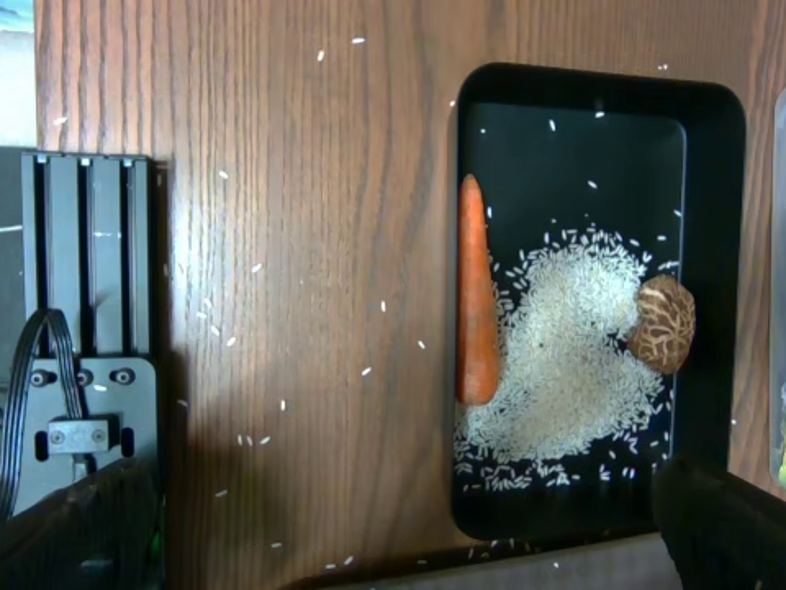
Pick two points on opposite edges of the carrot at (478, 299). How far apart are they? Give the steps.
Real span ~ 12.6 cm
Endpoints: (477, 404), (480, 191)
Span in the image = sqrt((480 - 477)**2 + (404 - 191)**2) = 213 px
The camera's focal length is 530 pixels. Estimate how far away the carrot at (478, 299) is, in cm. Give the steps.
Depth = focal length * real span / span in the image = 530 * 12.6 / 213 = 31.4 cm
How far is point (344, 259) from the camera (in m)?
0.317
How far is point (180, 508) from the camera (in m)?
0.309
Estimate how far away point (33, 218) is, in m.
0.261
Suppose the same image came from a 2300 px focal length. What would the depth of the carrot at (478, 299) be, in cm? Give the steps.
Depth = focal length * real span / span in the image = 2300 * 12.6 / 213 = 136.1 cm
